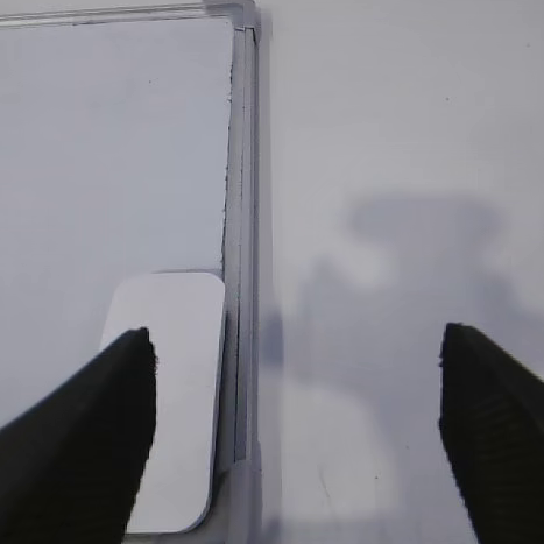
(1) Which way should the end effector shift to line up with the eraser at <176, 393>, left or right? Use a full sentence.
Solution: The lateral correction needed for the eraser at <176, 393> is to the left.
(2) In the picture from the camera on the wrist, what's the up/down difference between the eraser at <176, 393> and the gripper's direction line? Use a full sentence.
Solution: Measured in the wrist cam image, the eraser at <176, 393>'s vertical distance from the end effector's aim line is 10.5 cm down.
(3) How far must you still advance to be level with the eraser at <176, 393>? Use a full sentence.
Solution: The along-axis distance from the fingertips to the eraser at <176, 393> works out to 12.1 cm.
